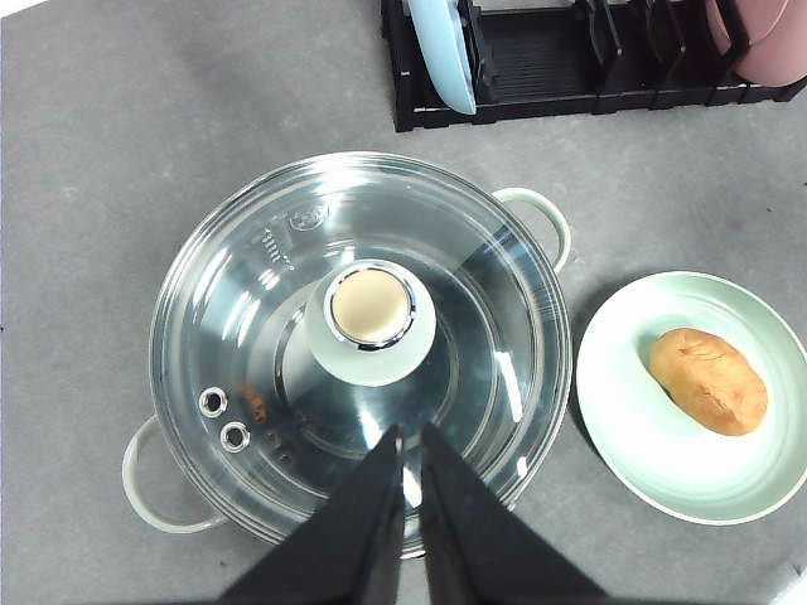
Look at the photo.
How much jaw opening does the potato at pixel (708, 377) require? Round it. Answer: 6cm
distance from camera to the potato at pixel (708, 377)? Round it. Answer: 43cm
